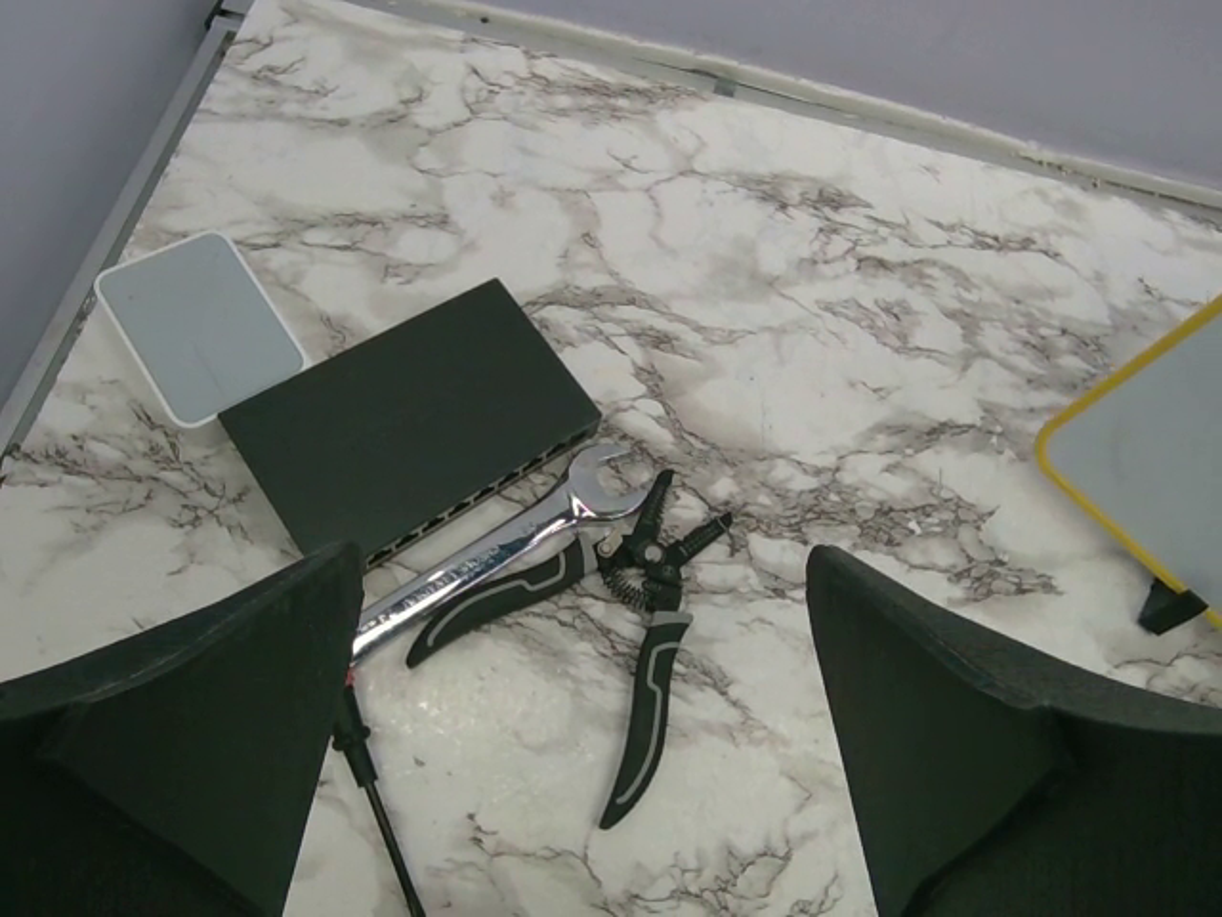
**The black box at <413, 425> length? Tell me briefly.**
Roughly 15.6 cm at its longest.

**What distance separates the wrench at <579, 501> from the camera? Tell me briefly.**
38.5 cm.

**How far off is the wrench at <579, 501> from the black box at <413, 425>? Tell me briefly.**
The distance is about 9.1 cm.

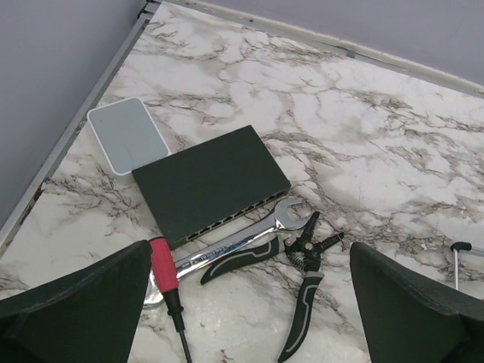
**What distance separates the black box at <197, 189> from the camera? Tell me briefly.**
38.2 cm.

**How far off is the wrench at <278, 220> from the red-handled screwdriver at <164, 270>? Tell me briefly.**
The distance is about 14.2 cm.

